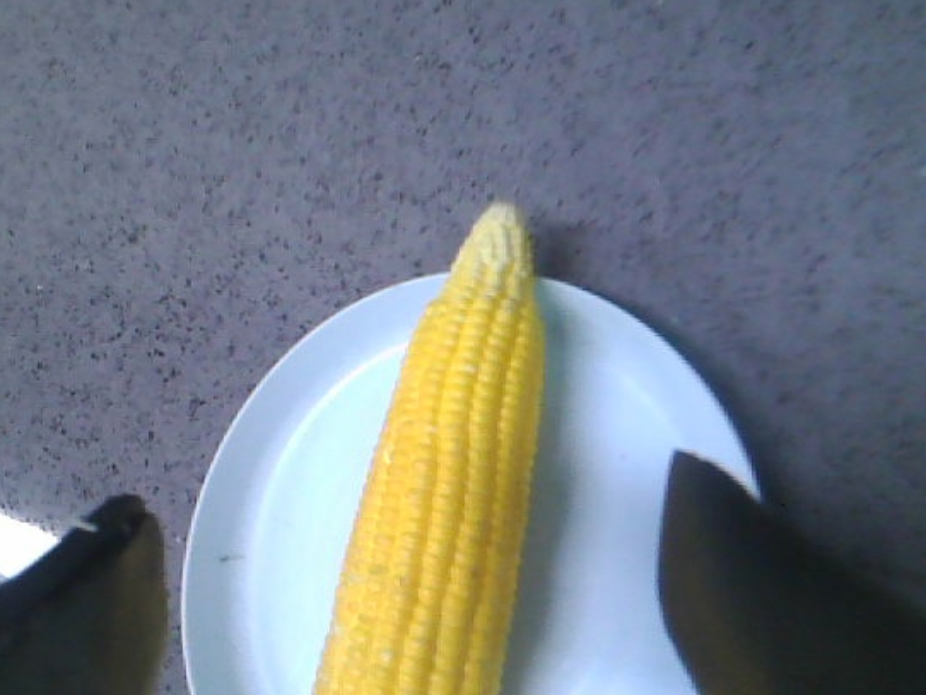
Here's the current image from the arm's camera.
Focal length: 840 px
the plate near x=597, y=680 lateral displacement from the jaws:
right: 51 millimeters
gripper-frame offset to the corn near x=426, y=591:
right: 3 millimeters, down: 70 millimeters and forward: 80 millimeters
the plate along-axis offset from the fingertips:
86 millimeters
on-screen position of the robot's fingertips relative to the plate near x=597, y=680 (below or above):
above
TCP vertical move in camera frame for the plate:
down
